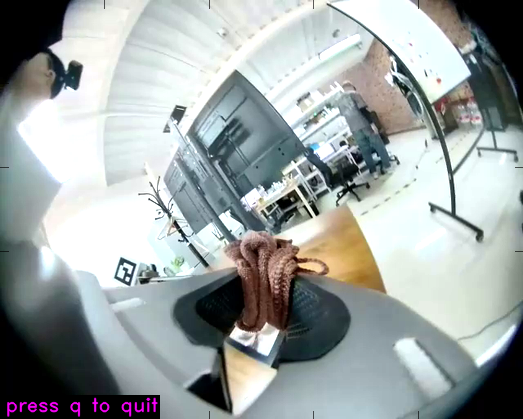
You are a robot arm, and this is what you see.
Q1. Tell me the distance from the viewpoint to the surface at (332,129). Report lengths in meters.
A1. Around 2.610 meters

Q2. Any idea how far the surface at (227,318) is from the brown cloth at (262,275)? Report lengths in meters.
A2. Around 0.042 meters

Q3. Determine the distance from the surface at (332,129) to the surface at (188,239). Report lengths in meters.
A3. Around 3.736 meters

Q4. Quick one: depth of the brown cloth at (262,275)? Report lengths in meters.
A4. Around 0.090 meters

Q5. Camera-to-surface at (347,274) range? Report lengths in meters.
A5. Around 0.191 meters

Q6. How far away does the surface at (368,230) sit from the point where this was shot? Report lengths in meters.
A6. Around 1.072 meters

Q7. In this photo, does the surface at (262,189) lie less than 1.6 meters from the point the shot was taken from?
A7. No

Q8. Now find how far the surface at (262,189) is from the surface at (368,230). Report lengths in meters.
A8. Around 2.435 meters

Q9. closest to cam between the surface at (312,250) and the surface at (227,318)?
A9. The surface at (227,318)

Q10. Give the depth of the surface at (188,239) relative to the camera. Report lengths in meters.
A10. Around 1.129 meters

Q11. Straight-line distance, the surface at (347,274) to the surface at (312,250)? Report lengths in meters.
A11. Around 0.142 meters

